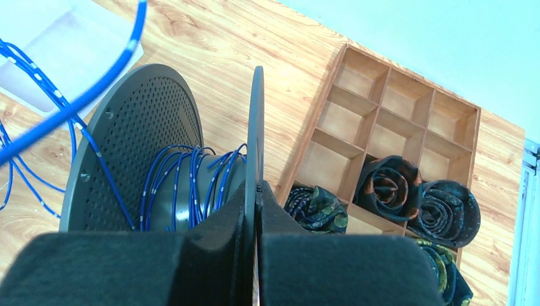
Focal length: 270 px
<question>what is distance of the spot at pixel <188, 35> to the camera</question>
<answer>approximately 47.1 cm</answer>
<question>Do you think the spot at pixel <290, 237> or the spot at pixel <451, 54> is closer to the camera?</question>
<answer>the spot at pixel <290, 237></answer>
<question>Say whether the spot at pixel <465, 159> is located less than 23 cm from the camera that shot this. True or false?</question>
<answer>false</answer>
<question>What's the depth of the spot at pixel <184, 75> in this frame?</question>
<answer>approximately 44.5 cm</answer>
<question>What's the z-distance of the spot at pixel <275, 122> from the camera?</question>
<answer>approximately 44.7 cm</answer>
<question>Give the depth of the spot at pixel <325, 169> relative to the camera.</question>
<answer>approximately 43.1 cm</answer>
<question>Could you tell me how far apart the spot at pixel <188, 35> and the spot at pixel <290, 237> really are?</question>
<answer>approximately 50.5 cm</answer>
